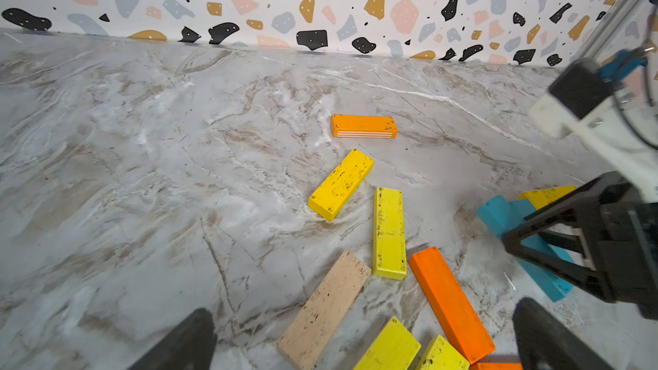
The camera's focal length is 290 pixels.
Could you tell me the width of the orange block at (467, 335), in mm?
Around 32 mm

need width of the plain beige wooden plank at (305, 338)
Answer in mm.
Around 29 mm

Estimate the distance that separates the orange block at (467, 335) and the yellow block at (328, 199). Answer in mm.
Around 162 mm

